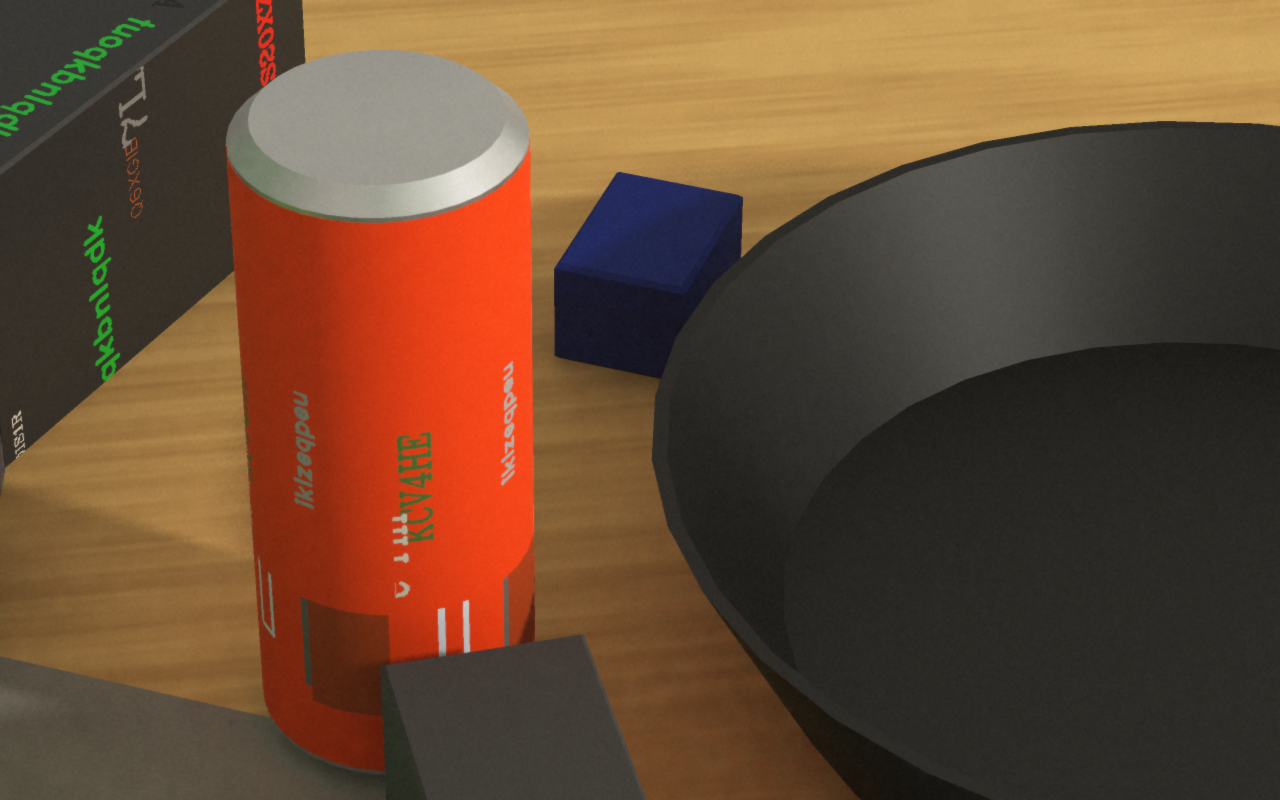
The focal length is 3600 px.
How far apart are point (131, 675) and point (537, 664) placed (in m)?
0.10

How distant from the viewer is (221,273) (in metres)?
0.82

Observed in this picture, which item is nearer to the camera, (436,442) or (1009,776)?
(436,442)

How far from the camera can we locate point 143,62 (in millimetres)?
767

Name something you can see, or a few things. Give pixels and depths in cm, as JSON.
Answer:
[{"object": "can", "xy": [382, 379], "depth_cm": 62.8}]

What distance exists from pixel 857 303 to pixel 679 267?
0.04m

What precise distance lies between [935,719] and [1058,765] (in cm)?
2.6

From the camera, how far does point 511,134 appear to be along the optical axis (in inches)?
24.62

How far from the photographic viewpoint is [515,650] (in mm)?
650

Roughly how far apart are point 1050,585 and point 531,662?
0.436 ft

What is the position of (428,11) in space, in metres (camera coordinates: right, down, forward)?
(-0.054, -0.100, 0.925)

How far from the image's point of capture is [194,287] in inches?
32.01

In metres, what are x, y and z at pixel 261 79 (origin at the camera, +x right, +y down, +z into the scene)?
(-0.085, -0.072, 0.812)

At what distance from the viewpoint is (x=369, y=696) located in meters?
0.67

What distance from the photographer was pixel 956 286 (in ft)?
2.58

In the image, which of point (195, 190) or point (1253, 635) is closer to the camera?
point (1253, 635)

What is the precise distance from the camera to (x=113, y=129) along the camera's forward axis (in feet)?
2.51

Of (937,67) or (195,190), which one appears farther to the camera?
(937,67)
